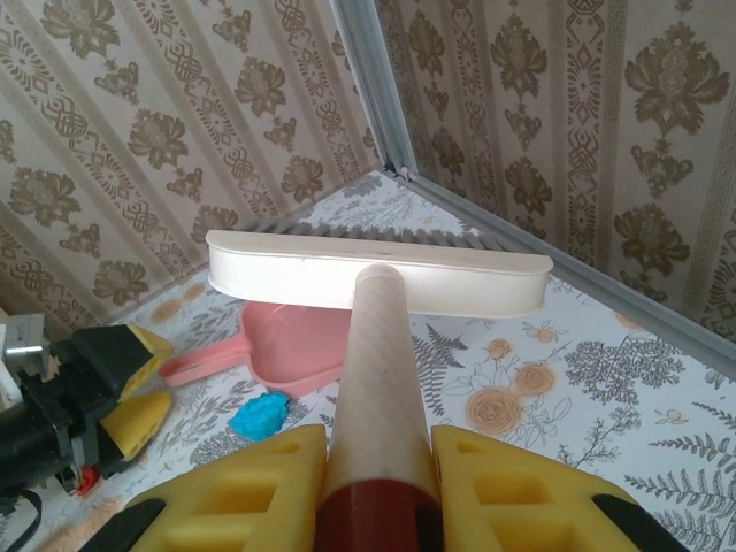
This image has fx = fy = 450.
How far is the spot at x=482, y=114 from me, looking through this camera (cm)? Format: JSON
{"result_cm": 48}

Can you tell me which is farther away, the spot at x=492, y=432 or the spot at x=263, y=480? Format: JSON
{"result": "spot at x=492, y=432"}

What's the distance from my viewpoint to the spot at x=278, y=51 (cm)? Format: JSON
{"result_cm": 56}

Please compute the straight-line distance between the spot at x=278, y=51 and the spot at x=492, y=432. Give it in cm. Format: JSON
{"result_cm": 50}

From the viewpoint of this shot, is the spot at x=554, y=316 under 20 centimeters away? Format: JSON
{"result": false}

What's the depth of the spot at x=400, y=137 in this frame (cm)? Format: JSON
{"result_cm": 66}

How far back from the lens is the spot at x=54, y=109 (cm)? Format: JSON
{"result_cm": 47}

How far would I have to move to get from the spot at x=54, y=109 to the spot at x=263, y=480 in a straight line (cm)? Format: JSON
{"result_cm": 55}

